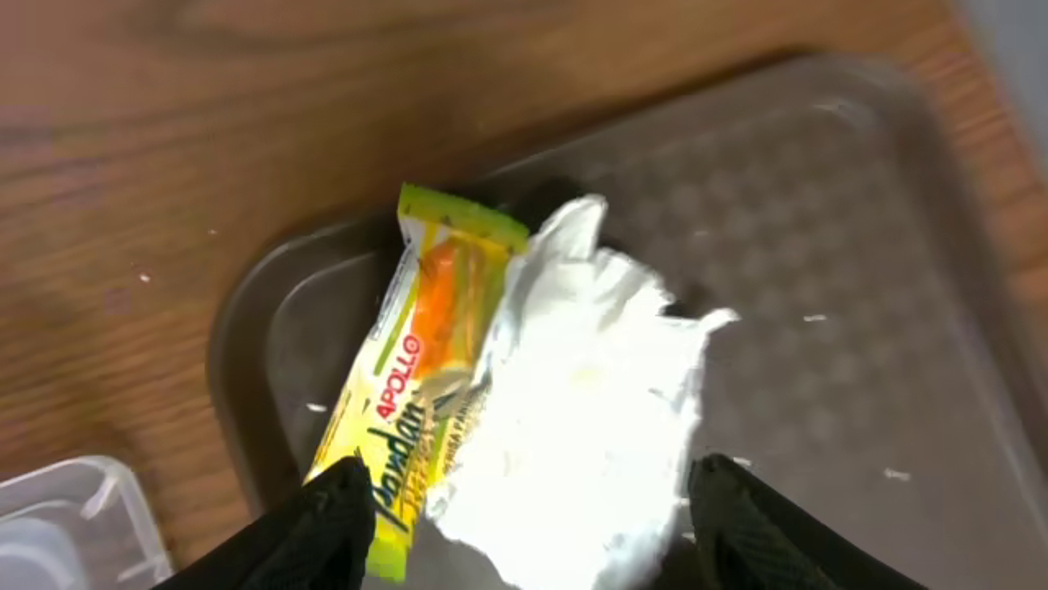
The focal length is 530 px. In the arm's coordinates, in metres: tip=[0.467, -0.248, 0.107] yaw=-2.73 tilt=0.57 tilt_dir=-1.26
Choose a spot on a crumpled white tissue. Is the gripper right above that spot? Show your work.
Crumpled white tissue: at (573, 410)
Where the gripper would land: (507, 423)
Gap right in the picture ≈ 0.024 m
Gap up in the picture ≈ 0.004 m
Picture right, in the arm's axes = (cos(yaw), sin(yaw)) = (cos(-2.73), sin(-2.73)) = (-0.916, -0.400)
Picture up, in the arm's axes = (-sin(yaw), cos(yaw)) = (0.400, -0.916)
Move = gap right × picture right + gap up × picture up = 0.024 × (-0.916, -0.400) + 0.004 × (0.400, -0.916) = (-0.020, -0.013) m
Goal = tip + move = (0.467, -0.248) + (-0.020, -0.013) = (0.447, -0.261) m
Distance to move = √((-0.020)² + (-0.013)²) = 0.024 m
Lined up (within 0.02 m)? 0.024 ≥ 0.02, so no
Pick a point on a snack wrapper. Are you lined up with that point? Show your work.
Snack wrapper: at (418, 369)
Where the gripper would land: (507, 423)
Gap right in the picture ≈ -0.032 m
Gap up in the picture ≈ 0.018 m
Picture right, in the arm's axes = (cos(yaw), sin(yaw)) = (cos(-2.73), sin(-2.73)) = (-0.916, -0.400)
Picture up, in the arm's axes = (-sin(yaw), cos(yaw)) = (0.400, -0.916)
Move = gap right × picture right + gap up × picture up = -0.032 × (-0.916, -0.400) + 0.018 × (0.400, -0.916) = (0.037, -0.004) m
Goal = tip + move = (0.467, -0.248) + (0.037, -0.004) = (0.504, -0.252) m
Distance to move = √(0.037² + (-0.004)²) = 0.037 m
Lined up (within 0.02 m)? 0.037 ≥ 0.02, so no
